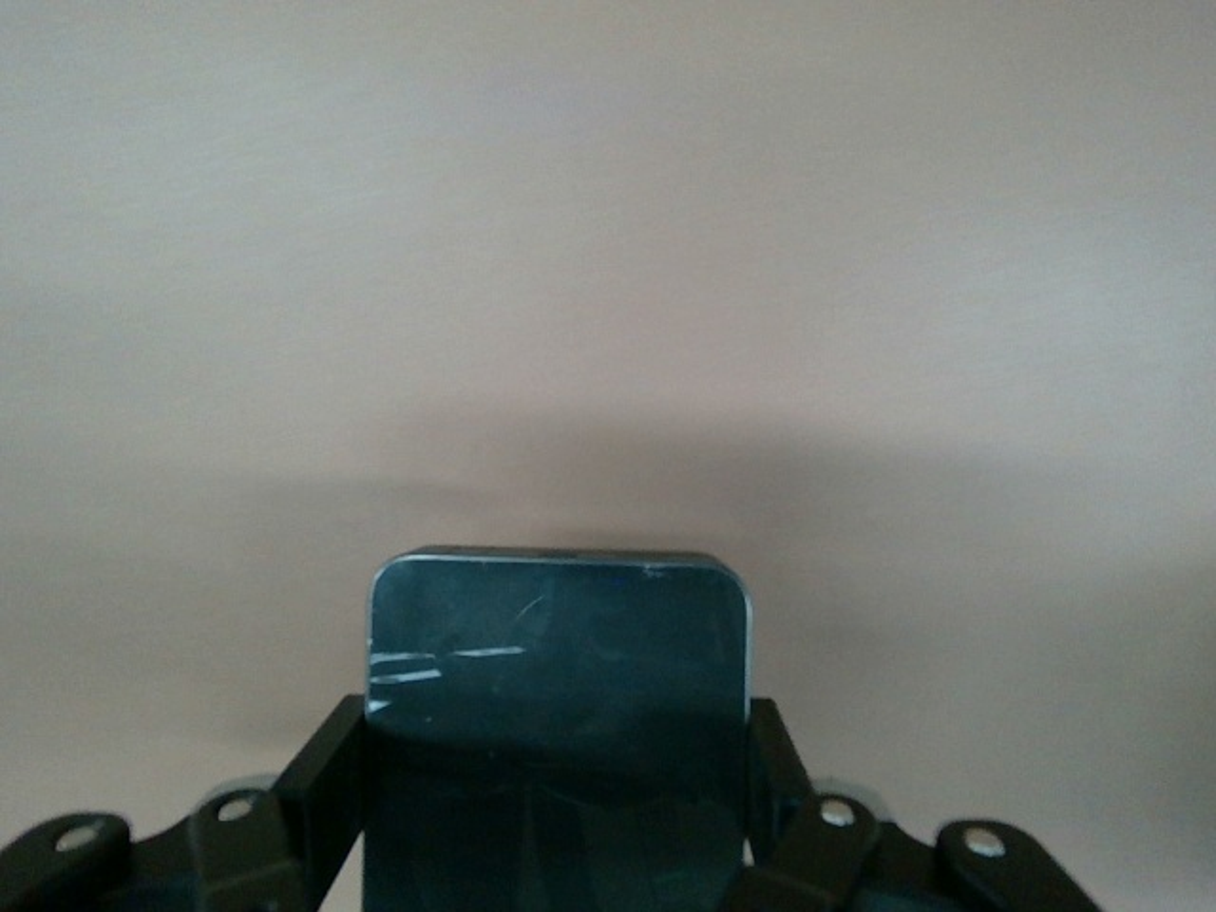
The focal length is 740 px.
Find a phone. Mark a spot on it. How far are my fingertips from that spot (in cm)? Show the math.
Where the fingertips would meet: at (564, 726), depth ≈ 16.4 cm
Phone: at (559, 694), depth ≈ 13.5 cm
Ahead = object depth − fingertip depth = 13.5 − 16.4 = -2.9 cm
Right of the fingertips ≈ 0.1 cm
Down from the fingertips ≈ -1.6 cm
Distance = √(ahead² + right² + down²) = √((-2.9)² + 0.1² + (-1.6)²) = 3.3 cm
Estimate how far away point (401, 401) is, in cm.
21.5
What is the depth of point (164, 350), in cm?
20.8
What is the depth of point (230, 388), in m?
0.211
